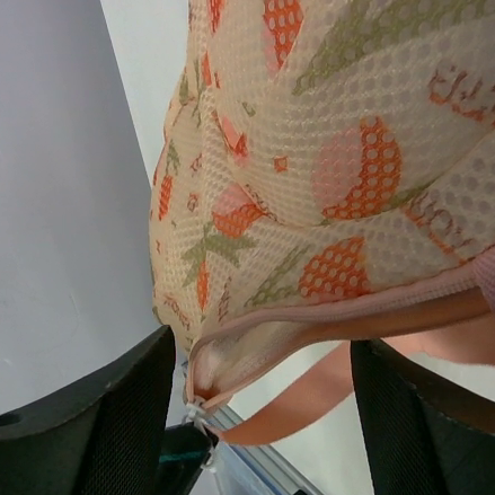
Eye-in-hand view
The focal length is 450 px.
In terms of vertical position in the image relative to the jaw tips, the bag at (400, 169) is further up.
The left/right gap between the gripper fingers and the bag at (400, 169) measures 2.6 cm to the right.
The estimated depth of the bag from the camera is 8.4 cm.
